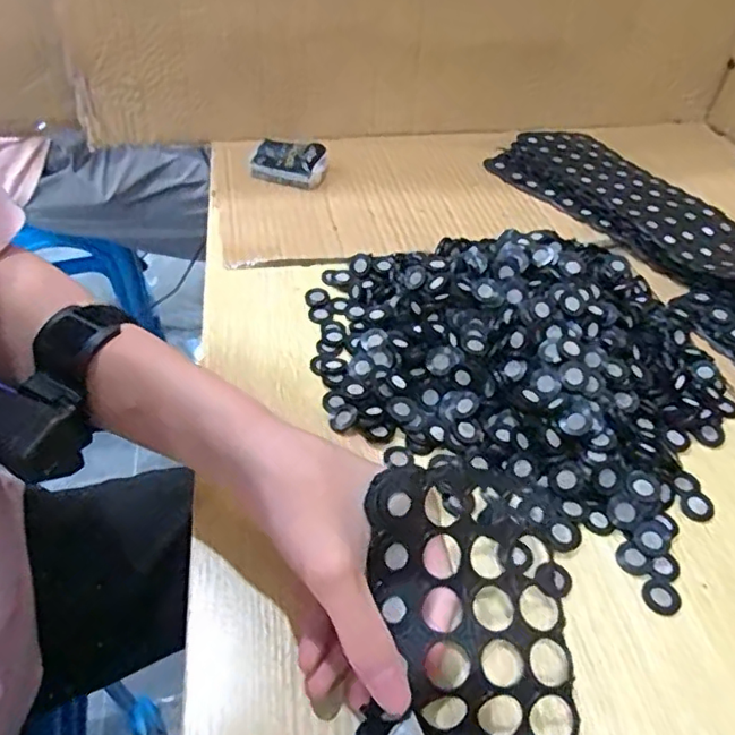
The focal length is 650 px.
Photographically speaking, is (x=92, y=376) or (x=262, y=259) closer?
(x=92, y=376)

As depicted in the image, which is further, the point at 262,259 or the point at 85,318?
the point at 262,259

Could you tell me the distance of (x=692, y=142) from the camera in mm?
740

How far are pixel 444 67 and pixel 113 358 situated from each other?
1.640 feet

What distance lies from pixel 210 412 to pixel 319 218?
0.31 meters

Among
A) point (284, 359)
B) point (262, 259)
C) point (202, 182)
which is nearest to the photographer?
point (284, 359)

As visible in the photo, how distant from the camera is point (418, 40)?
0.64 metres

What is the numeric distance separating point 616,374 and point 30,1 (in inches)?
23.53

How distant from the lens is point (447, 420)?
1.336 ft

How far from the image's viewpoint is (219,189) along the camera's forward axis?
59.6cm

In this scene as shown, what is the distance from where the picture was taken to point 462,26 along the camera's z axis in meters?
0.64

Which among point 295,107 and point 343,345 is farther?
point 295,107

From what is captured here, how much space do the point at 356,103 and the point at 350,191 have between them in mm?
121

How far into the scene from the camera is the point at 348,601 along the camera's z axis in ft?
0.88

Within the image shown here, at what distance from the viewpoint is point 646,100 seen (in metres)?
0.76

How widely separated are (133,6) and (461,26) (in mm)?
314

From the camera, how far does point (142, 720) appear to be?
34.53 inches

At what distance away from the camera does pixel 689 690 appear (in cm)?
31.0

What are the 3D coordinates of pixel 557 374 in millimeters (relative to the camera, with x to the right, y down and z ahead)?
(118, 4, 407)

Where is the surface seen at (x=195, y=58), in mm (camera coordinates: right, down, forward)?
(-165, -296, 609)

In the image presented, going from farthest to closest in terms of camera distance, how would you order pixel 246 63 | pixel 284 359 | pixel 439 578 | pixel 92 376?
1. pixel 246 63
2. pixel 284 359
3. pixel 92 376
4. pixel 439 578

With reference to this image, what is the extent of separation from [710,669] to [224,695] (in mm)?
229

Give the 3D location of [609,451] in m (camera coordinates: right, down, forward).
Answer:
(0.140, 0.048, 0.381)
